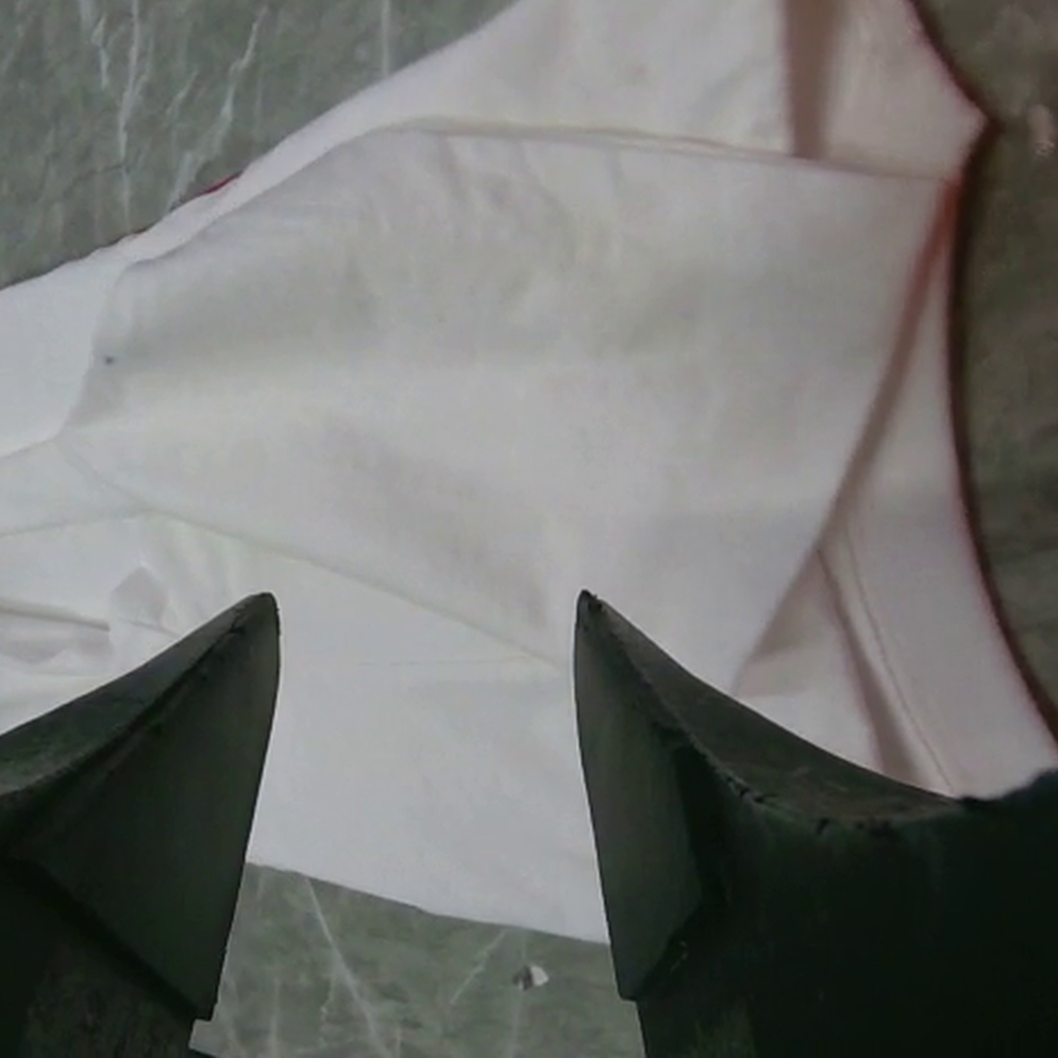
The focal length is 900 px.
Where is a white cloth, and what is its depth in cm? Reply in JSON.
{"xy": [575, 314], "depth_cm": 22.3}
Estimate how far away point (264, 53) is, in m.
0.26
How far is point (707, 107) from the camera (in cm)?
18.3
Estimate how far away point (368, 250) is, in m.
0.23
